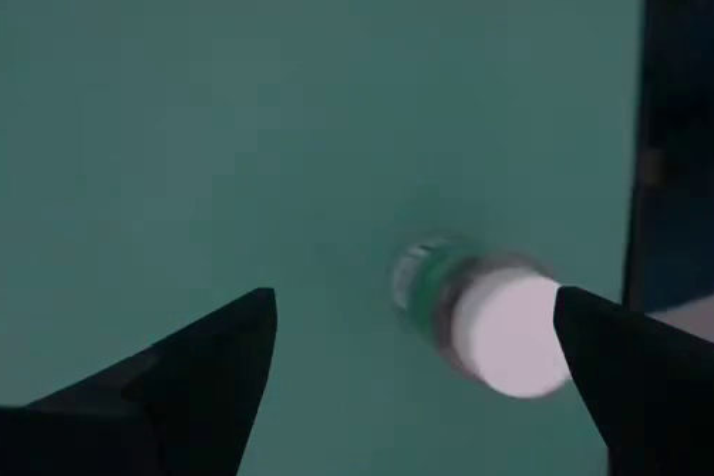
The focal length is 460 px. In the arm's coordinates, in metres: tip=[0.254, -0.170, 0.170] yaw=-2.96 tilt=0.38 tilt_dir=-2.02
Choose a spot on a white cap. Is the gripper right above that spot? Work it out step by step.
White cap: at (505, 338)
Going straight down, the gripper lands at: (325, 248)
Gap right in the image ≈ 0.055 m
Gap up in the image ≈ -0.026 m
Image right, in the arm's axes = (cos(yaw), sin(yaw)) = (cos(-2.96), sin(-2.96)) = (-0.984, -0.181)
Image up, in the arm's axes = (-sin(yaw), cos(yaw)) = (0.181, -0.984)
Move = gap right · image right + gap up · image up = 0.055 · (-0.984, -0.181) + (-0.026) · (0.181, -0.984) = (-0.059, 0.016) m
New position = tip + move = (0.254, -0.170) + (-0.059, 0.016) = (0.195, -0.154) m
Length of the move = √((-0.059)² + 0.016²) = 0.061 m
Lined up (within 0.02 m)? 0.061 ≥ 0.02, so no
